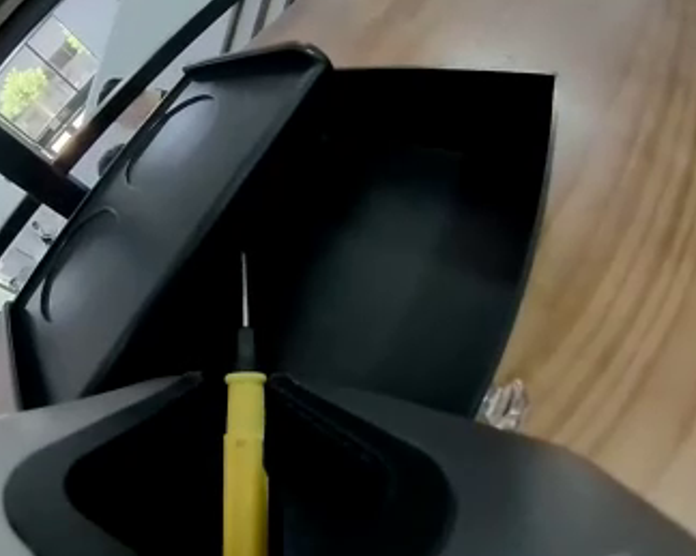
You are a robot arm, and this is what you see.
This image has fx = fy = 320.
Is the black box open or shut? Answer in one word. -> Open
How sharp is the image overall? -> Somewhat soft and blurry
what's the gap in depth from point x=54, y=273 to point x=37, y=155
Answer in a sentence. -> Subtracting the depth of point x=54, y=273 from that of point x=37, y=155 gives 13.6 cm.
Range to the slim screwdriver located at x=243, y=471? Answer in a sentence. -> From the lens, the slim screwdriver located at x=243, y=471 is about 9.4 cm away.
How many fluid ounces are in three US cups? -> Three US cups equal 24 US fluid ounces.
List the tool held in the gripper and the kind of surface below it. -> Yellow-handled screwdriver, wood-grain surface
